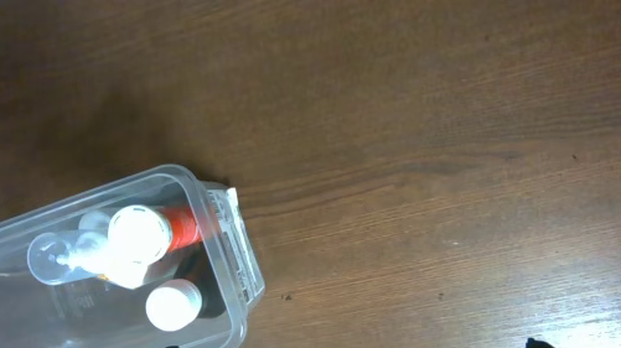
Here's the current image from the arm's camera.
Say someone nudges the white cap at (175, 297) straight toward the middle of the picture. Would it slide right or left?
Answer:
right
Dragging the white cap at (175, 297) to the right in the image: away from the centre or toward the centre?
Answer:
toward the centre
